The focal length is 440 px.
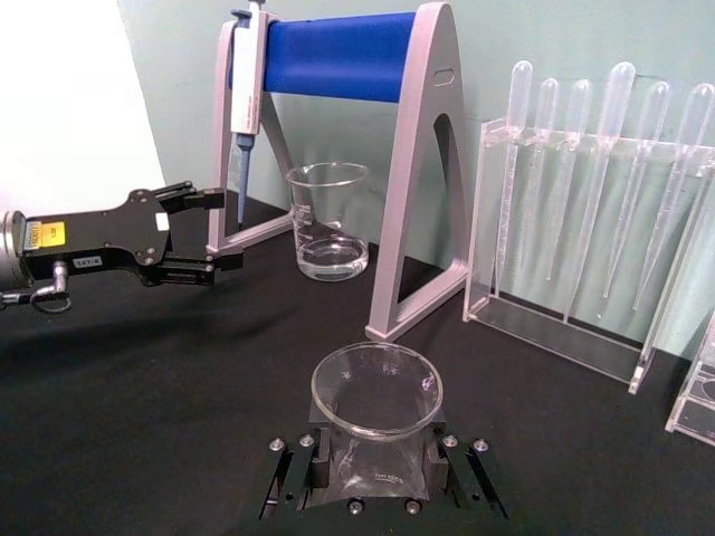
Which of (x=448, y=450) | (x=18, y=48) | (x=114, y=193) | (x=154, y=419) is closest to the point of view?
(x=448, y=450)

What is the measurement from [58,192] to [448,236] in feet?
2.75

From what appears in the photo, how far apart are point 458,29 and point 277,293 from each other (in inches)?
12.51

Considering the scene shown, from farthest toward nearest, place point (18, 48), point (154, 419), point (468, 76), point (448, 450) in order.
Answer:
point (18, 48), point (468, 76), point (154, 419), point (448, 450)

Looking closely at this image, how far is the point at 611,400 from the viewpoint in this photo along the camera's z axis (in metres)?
0.33

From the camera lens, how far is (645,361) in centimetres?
32.6

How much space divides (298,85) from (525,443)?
368 mm

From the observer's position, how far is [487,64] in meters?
0.40

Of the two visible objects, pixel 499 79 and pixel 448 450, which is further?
pixel 499 79

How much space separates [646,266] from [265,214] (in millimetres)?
518

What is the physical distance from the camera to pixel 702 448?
290mm

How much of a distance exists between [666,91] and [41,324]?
1.870 feet

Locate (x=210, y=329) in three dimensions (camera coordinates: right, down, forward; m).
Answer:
(-0.141, 0.060, 0.428)

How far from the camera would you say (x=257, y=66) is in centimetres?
44.4

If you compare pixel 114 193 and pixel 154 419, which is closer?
pixel 154 419

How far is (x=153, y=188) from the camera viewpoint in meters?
1.04

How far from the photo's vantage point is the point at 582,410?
0.32 m

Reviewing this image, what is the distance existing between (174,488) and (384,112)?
1.368 feet

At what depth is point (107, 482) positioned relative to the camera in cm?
28.3

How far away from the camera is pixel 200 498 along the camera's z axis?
271 millimetres

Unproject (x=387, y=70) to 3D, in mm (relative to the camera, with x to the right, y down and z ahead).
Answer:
(26, -161, 356)

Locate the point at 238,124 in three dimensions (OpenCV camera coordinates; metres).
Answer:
(-0.121, -0.150, 0.457)
